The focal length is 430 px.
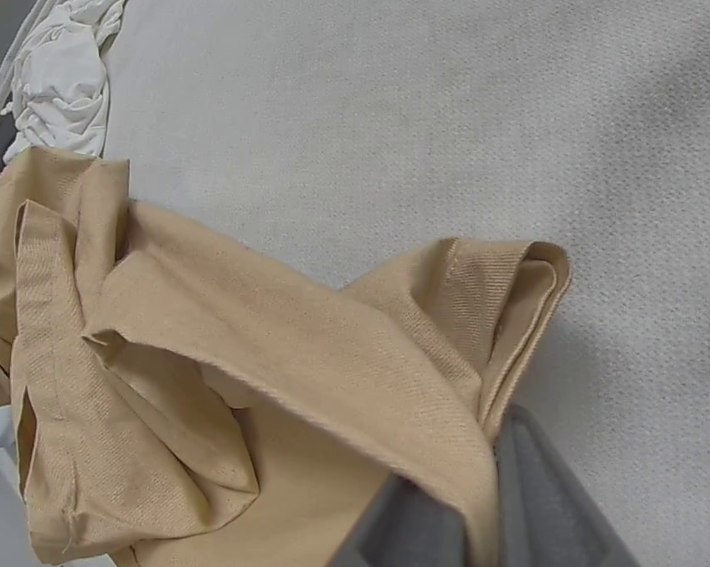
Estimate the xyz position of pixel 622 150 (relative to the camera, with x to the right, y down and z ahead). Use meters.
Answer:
(0.081, -0.038, 0.111)

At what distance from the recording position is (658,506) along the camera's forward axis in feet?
0.332

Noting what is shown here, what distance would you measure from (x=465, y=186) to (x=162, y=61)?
290mm

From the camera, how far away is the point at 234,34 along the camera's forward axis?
253mm

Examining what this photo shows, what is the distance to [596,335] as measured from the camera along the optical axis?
0.379ft

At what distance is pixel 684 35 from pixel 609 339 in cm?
10.2

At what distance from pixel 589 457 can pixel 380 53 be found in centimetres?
17.6

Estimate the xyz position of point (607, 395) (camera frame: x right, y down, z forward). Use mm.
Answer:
(70, 36, 113)

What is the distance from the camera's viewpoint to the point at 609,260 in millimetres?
114

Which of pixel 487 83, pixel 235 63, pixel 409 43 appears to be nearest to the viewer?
pixel 487 83

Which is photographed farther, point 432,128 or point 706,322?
point 432,128

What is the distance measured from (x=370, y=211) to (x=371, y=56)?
0.073m

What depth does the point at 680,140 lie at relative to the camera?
99mm

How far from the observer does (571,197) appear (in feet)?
0.398

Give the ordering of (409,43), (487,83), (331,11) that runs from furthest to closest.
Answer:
1. (331,11)
2. (409,43)
3. (487,83)

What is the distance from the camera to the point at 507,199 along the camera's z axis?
13.7 cm

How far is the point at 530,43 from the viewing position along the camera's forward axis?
132mm

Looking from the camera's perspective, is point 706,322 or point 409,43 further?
point 409,43

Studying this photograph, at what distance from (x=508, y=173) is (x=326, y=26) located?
13.3 centimetres

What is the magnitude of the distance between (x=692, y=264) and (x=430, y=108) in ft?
0.363

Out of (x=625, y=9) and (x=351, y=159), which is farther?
(x=351, y=159)

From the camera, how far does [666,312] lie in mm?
103

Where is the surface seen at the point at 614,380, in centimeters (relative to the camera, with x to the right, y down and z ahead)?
(7.2, 3.1, 11.2)
